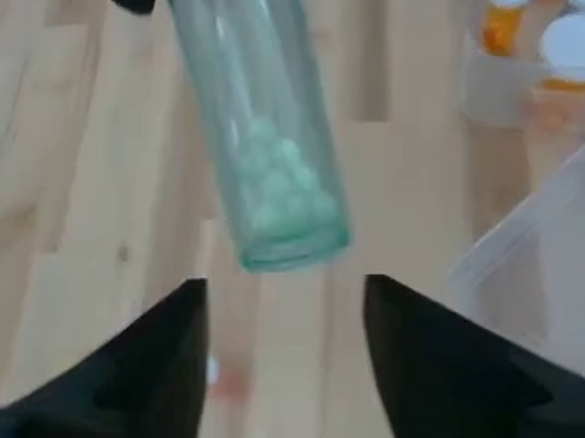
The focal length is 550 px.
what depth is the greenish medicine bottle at 98 millimeters.
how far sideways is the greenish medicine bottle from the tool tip 6 millimeters to the left.
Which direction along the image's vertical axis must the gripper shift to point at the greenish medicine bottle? Up.
